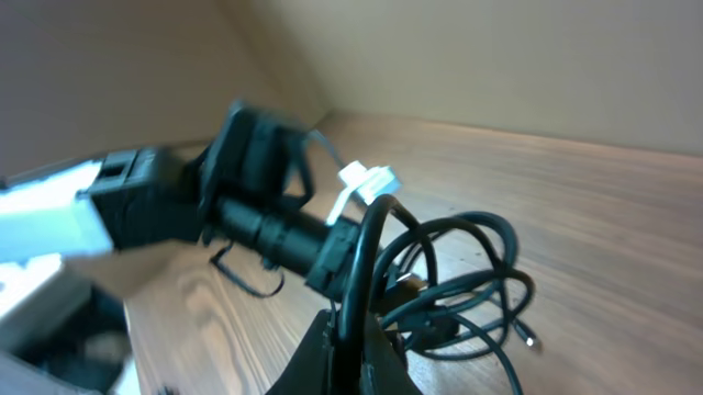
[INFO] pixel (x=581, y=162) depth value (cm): 54
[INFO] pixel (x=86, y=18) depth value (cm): 71
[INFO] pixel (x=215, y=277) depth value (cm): 79
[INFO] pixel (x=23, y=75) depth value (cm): 68
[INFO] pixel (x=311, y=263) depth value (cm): 30
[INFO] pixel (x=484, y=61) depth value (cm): 59
